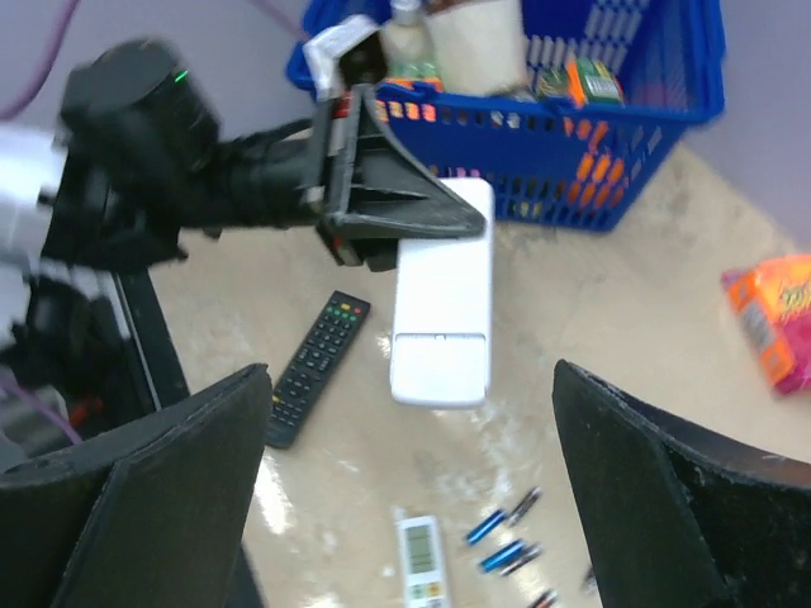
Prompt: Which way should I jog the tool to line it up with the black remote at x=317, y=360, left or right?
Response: Looks like left.

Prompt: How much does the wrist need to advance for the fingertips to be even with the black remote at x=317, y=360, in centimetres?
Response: 21.5 cm more.

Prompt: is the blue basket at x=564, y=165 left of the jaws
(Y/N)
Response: N

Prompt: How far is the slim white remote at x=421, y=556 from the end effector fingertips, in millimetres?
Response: 346 mm.

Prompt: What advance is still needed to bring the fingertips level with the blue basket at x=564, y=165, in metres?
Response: About 0.355 m.

